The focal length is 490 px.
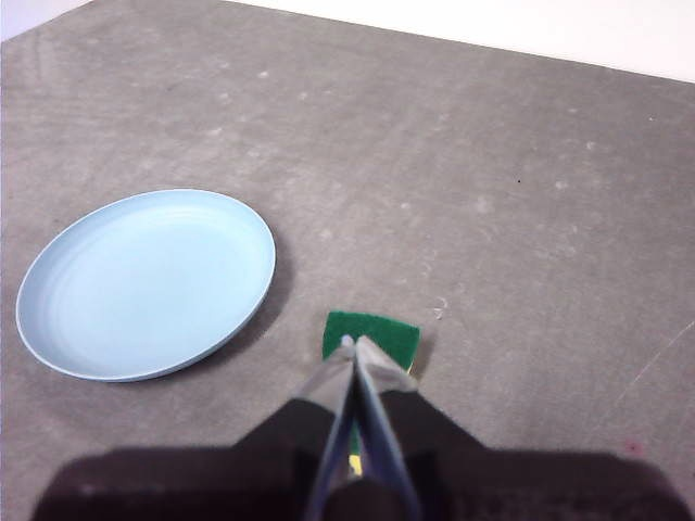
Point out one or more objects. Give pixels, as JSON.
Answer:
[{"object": "cloth", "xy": [371, 332]}]

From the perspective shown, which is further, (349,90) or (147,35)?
(147,35)

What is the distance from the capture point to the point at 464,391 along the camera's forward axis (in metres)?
0.346

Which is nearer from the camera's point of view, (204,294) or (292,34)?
(204,294)

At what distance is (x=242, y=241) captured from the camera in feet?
1.437

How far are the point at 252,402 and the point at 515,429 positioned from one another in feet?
0.592

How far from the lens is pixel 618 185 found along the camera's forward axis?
492 millimetres

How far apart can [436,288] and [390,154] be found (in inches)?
7.53

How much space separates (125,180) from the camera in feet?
1.698

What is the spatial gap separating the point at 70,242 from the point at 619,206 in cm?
50.4

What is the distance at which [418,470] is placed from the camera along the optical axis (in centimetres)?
6.6

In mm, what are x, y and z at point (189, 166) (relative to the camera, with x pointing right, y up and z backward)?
(-180, 100, -532)

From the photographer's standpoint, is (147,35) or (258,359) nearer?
(258,359)

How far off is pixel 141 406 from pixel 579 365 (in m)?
0.314

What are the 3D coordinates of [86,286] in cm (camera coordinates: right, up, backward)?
(-22.5, -2.3, -41.1)

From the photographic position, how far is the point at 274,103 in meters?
0.615

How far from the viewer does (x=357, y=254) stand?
0.438 metres

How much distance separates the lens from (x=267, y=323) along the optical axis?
1.280 ft
